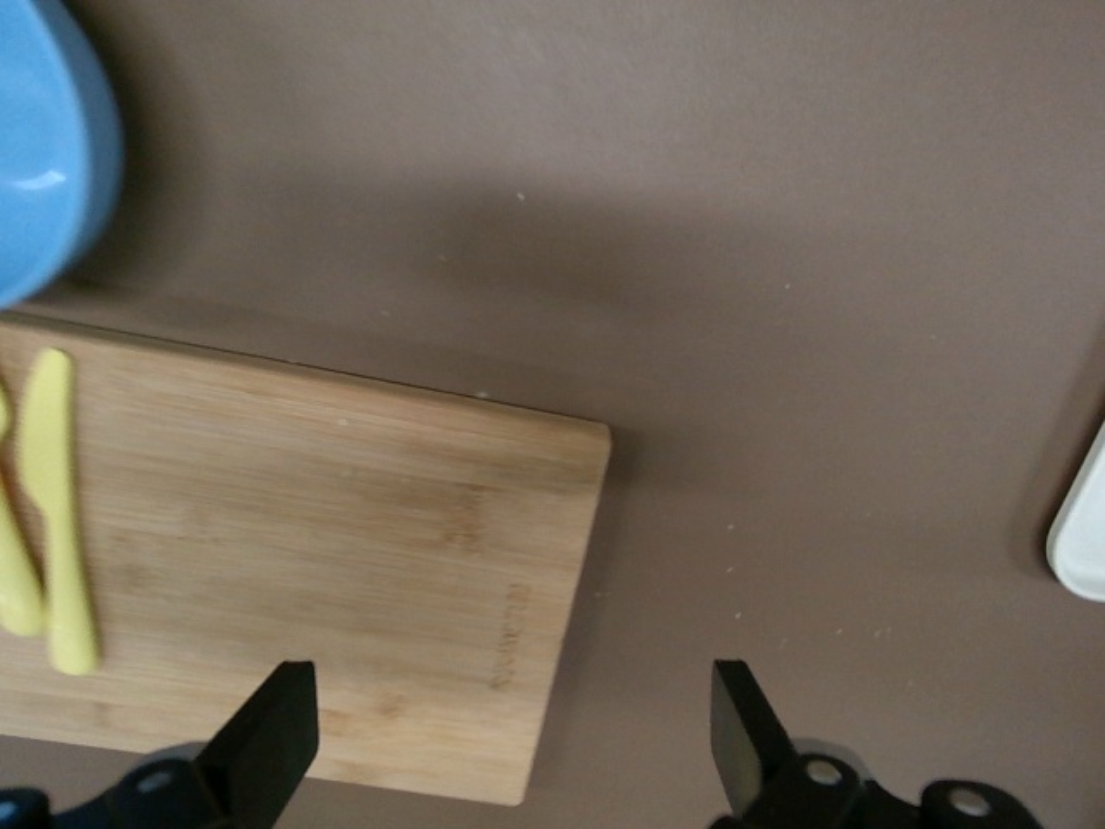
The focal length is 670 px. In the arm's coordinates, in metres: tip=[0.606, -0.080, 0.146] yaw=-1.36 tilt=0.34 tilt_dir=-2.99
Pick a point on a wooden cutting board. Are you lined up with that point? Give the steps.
Wooden cutting board: at (385, 534)
Where the gripper would land: (538, 434)
Offset right in the picture ≈ -0.072 m
Offset up in the picture ≈ -0.050 m
Picture right, in the arm's axes = (cos(yaw), sin(yaw)) = (cos(-1.36), sin(-1.36)) = (0.209, -0.978)
Picture up, in the arm's axes = (-sin(yaw), cos(yaw)) = (0.978, 0.209)
Move = offset right * picture right + offset up * picture up = -0.072 * (0.209, -0.978) + (-0.050) * (0.978, 0.209) = (-0.064, 0.060) m
New position = tip + move = (0.606, -0.080) + (-0.064, 0.060) = (0.542, -0.020) m
Distance to move = sqrt((-0.064)^2 + 0.060^2) = 0.088 m
Lined up (within 0.02 m)? 0.088 >= 0.02, so no
